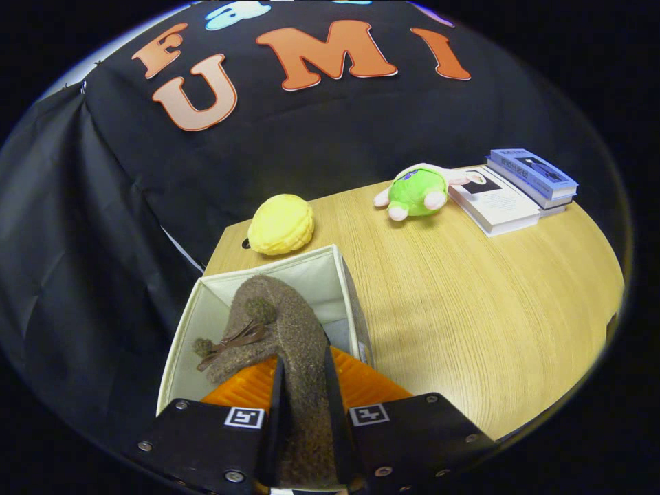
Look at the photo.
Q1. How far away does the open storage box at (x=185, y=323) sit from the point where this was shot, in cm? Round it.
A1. 21 centimetres

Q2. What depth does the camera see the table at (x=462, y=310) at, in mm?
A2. 292 millimetres

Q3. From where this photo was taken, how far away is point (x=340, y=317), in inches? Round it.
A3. 12 inches

